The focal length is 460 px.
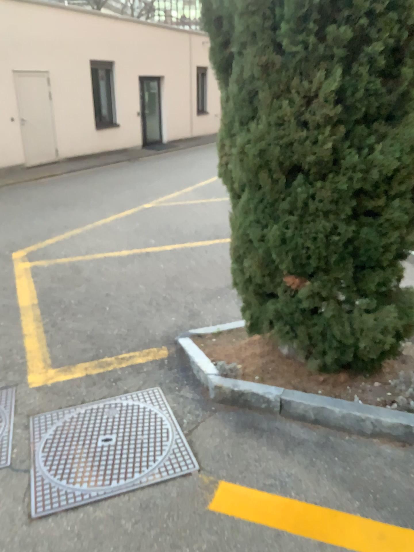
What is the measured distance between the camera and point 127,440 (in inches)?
84.8

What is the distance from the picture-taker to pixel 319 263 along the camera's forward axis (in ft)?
6.80

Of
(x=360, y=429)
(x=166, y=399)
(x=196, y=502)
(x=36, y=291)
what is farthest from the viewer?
(x=36, y=291)

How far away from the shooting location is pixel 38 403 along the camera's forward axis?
96.3 inches

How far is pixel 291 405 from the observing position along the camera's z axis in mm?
2223

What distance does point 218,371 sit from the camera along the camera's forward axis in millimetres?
2494

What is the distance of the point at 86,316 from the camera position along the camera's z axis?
3445 mm

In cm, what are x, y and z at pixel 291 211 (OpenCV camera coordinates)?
(36, -25, 197)

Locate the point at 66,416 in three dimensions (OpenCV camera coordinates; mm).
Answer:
(-700, 735, 2334)

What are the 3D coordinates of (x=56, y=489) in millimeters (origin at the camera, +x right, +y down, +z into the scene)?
(-609, 891, 1886)

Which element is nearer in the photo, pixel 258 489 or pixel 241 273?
pixel 258 489

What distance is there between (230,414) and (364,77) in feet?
5.30

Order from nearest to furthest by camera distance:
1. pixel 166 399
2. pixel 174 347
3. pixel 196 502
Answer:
pixel 196 502
pixel 166 399
pixel 174 347

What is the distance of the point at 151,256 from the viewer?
15.7ft

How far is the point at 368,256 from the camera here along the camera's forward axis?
210cm

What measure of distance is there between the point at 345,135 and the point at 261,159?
0.36m

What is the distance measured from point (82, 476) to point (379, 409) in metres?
1.35

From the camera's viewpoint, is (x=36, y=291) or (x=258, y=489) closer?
(x=258, y=489)

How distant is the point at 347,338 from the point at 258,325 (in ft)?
1.44

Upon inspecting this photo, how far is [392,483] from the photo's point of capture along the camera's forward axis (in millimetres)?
1846

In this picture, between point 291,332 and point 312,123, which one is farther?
point 291,332

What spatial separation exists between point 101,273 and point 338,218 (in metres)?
2.83

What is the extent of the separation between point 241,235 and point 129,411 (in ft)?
3.46
